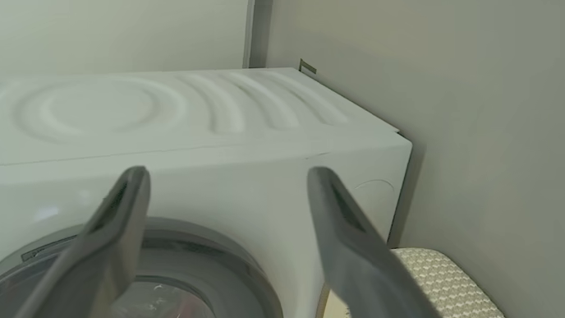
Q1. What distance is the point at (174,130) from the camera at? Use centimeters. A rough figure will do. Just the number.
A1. 56

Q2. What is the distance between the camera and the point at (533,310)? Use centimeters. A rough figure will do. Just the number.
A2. 47

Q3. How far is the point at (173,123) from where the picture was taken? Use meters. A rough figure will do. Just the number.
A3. 0.58

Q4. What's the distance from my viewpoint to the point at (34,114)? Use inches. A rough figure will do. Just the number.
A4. 22

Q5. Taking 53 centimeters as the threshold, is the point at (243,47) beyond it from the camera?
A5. yes

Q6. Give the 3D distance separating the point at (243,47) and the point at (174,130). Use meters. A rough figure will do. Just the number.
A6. 0.52

